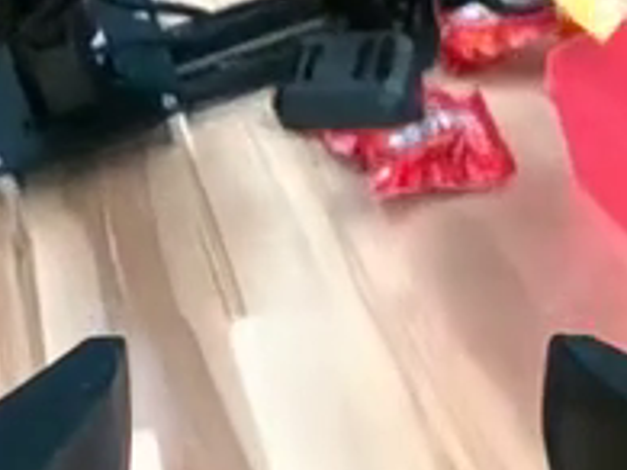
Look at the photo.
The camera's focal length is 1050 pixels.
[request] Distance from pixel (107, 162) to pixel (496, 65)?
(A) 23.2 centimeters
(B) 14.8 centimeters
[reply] (A)
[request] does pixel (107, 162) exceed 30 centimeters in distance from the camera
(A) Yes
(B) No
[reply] (A)
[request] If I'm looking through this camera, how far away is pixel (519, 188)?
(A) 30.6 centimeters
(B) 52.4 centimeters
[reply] (B)
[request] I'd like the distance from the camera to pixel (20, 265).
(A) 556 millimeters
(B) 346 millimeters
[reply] (A)
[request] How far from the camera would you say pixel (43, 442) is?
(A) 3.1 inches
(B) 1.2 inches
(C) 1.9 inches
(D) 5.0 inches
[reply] (A)
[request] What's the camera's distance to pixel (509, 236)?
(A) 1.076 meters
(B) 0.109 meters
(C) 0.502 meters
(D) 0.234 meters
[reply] (C)
